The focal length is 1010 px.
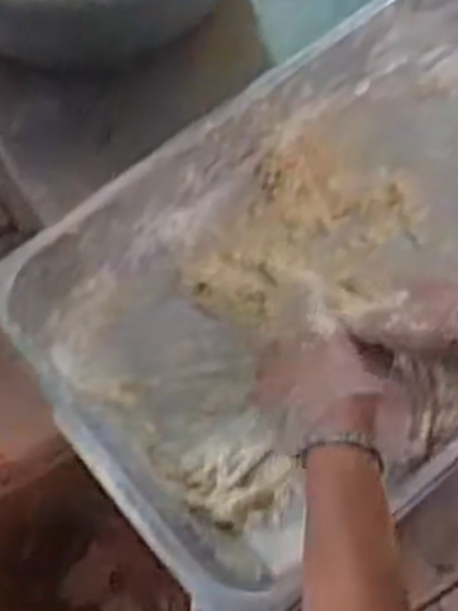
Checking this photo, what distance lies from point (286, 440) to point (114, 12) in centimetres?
39.2

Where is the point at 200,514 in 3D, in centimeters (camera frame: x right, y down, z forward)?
(-2.0, 14.9, 73.1)

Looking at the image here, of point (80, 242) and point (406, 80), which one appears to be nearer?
point (80, 242)

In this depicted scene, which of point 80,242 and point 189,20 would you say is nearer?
point 80,242

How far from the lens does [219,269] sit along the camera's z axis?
2.648ft

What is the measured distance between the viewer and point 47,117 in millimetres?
943

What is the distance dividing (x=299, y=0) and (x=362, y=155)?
8.62 inches

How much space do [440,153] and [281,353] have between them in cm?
22.0

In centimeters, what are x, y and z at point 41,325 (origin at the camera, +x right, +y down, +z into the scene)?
(-14.1, 1.4, 76.8)

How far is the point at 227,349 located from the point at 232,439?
0.07 meters

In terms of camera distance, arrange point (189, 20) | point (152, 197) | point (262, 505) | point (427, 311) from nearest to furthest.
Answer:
point (427, 311)
point (262, 505)
point (152, 197)
point (189, 20)

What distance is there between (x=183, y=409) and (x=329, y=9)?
439 millimetres

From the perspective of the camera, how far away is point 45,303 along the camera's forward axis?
30.30 inches

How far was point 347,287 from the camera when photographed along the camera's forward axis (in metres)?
0.71

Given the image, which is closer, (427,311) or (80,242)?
(427,311)

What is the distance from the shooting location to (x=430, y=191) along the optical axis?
82.2 cm

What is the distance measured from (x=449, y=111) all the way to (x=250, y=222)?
7.99 inches

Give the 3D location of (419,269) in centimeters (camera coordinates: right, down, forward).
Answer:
(15.1, -2.9, 79.4)

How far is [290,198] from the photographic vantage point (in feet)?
2.71

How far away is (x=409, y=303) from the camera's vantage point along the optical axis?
0.64 metres

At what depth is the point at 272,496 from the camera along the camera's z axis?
0.73m

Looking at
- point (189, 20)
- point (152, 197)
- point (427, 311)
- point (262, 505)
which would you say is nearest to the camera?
point (427, 311)

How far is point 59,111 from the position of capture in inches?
37.21
